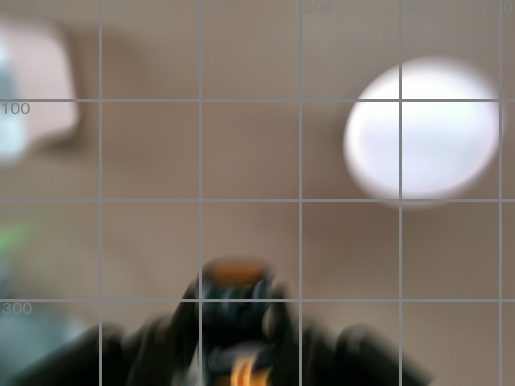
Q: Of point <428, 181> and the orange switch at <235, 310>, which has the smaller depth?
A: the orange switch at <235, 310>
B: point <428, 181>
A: A
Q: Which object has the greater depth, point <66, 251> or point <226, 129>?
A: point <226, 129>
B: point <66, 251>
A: B
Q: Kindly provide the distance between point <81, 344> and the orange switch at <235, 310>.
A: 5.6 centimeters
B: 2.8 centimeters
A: A
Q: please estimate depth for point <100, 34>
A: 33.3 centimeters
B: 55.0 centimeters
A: B
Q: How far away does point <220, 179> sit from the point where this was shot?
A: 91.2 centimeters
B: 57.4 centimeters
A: B
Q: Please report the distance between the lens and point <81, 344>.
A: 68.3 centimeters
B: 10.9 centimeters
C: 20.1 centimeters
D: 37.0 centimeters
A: B
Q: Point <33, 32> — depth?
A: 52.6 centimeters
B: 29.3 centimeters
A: A
